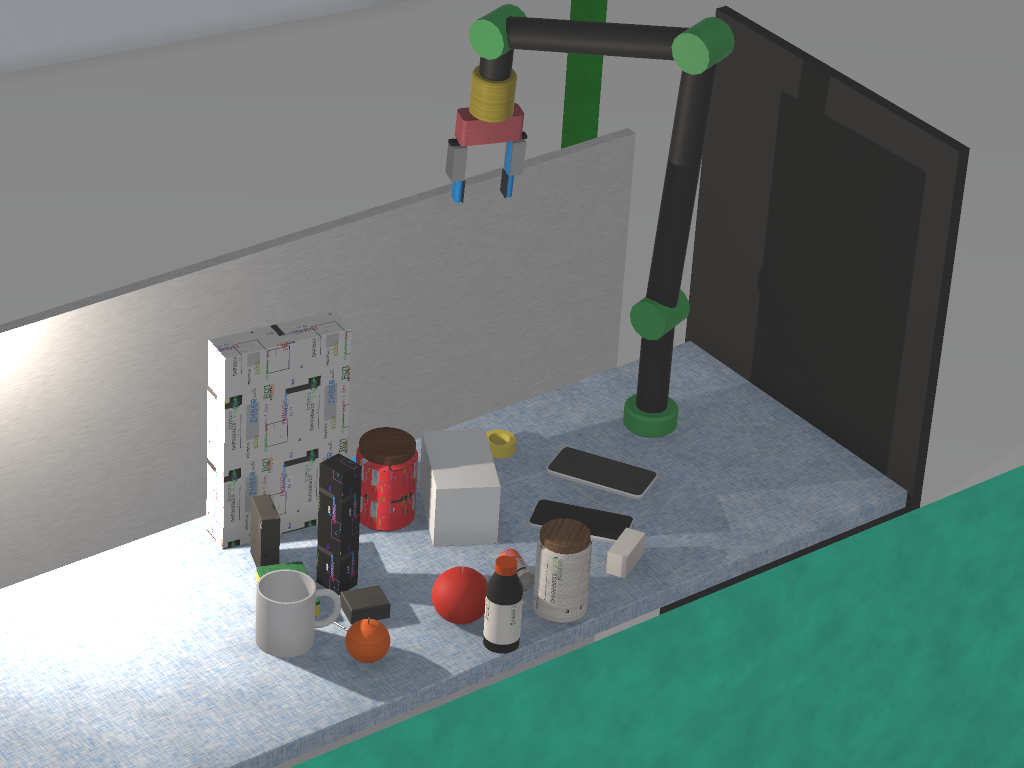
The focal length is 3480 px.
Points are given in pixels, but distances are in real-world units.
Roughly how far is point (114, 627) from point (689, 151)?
1.060 m

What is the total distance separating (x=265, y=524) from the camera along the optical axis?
4.814m

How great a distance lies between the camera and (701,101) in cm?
492.1

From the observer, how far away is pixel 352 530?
4794 millimetres

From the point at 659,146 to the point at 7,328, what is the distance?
3232mm

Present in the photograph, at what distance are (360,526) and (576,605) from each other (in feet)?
1.228

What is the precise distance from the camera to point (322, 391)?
191.25 inches

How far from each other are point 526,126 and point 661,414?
9.186ft

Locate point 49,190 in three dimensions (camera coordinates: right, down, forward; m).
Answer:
(-1.006, -0.421, 7.559)

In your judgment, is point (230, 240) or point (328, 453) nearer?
point (328, 453)

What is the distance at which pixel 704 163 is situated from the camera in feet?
17.401

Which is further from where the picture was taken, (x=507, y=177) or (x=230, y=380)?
(x=507, y=177)

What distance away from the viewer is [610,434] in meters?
5.222

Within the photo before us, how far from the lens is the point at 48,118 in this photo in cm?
784.1

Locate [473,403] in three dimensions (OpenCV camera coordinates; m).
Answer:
(-0.061, 0.031, 5.514)

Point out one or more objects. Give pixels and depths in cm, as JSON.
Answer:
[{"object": "phone", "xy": [589, 517], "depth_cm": 501.5}, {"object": "jar", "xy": [387, 478], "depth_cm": 491.6}]

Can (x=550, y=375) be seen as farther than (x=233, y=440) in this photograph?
Yes

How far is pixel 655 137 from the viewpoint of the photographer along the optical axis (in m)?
7.920
